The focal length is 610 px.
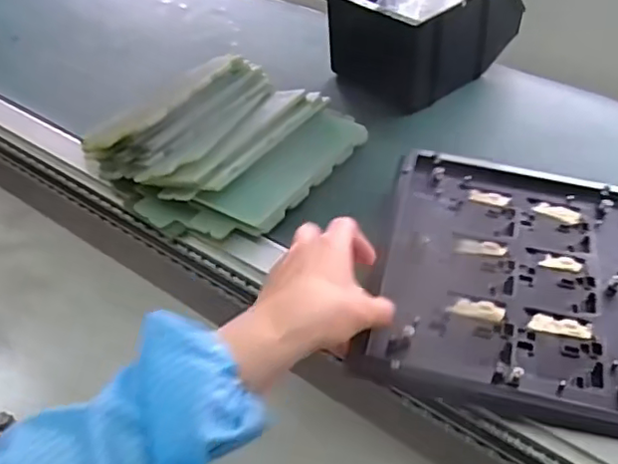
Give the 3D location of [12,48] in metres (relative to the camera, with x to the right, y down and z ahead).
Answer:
(-0.433, -0.269, 0.918)

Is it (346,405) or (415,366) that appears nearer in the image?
(415,366)

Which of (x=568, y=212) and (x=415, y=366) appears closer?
(x=415, y=366)

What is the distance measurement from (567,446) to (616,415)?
0.040 metres

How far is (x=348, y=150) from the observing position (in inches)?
25.58

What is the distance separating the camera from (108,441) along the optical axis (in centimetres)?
30.7

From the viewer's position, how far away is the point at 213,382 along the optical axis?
1.058 ft

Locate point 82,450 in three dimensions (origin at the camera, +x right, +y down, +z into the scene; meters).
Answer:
(-0.110, 0.106, 0.302)

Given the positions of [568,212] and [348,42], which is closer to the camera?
[568,212]

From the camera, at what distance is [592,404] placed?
418 millimetres

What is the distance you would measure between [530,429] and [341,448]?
6.43 inches

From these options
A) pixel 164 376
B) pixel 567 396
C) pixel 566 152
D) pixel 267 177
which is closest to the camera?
pixel 164 376

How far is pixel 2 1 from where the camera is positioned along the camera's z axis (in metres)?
1.054

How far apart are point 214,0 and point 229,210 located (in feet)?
1.901

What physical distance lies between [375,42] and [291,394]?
41.4 centimetres

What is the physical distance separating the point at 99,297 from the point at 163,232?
16.4 centimetres

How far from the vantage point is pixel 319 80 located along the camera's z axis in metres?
0.819

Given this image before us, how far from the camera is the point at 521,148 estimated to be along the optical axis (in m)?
0.671

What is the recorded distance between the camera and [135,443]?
1.025 feet

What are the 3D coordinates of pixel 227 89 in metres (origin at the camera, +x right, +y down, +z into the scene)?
(-0.091, -0.160, 0.690)

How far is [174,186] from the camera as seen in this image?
585mm

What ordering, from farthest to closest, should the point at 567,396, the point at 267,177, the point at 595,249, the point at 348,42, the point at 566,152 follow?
1. the point at 348,42
2. the point at 566,152
3. the point at 267,177
4. the point at 595,249
5. the point at 567,396

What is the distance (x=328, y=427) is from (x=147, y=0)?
82.2 cm
